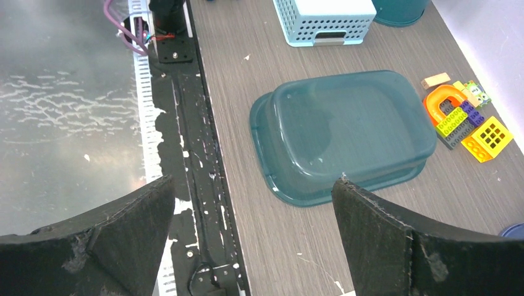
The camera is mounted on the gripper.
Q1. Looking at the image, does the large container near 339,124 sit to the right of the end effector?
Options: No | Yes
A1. Yes

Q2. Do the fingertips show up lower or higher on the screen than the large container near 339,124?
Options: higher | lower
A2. lower

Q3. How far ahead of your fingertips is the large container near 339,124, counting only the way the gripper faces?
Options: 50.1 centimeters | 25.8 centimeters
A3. 25.8 centimeters

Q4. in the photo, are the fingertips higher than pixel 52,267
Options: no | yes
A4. yes

